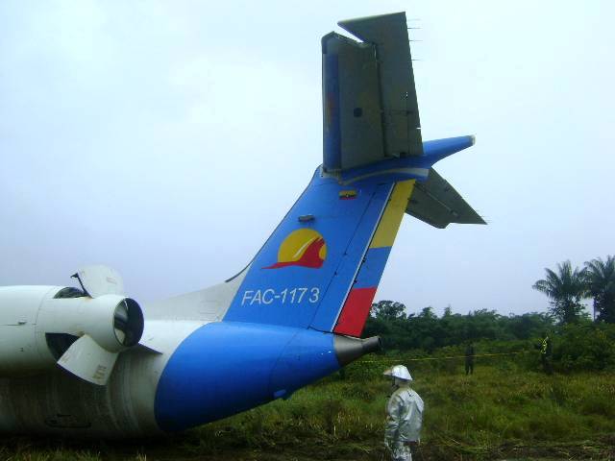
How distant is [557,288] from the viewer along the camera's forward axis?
37.9 metres

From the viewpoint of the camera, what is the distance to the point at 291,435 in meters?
7.82

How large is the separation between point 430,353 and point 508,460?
51.6ft

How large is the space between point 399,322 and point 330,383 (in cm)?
1216

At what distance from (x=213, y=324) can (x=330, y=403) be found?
3.12m

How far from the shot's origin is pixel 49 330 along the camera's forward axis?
19.9 feet

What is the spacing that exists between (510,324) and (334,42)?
34933 millimetres

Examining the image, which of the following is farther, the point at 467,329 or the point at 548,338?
the point at 467,329

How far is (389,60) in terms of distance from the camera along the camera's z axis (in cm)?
478

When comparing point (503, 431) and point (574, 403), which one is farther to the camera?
point (574, 403)

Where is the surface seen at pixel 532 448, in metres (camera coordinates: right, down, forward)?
(2.78, 2.70, 7.27)

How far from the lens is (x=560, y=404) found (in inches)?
408

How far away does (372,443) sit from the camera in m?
7.43

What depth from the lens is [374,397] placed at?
11562 millimetres

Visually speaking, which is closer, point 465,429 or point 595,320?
point 465,429

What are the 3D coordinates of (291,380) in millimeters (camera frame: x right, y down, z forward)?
(-159, 1508, 5910)

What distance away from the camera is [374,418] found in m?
8.65

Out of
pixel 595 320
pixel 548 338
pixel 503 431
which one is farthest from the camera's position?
pixel 595 320

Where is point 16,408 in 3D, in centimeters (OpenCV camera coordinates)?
(-342, 210, 693)

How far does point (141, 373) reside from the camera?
6.36 m

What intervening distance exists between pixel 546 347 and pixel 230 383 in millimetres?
13077

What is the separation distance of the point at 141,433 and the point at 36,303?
71.9 inches

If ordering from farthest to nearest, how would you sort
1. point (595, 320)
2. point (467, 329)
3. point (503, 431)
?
point (595, 320)
point (467, 329)
point (503, 431)
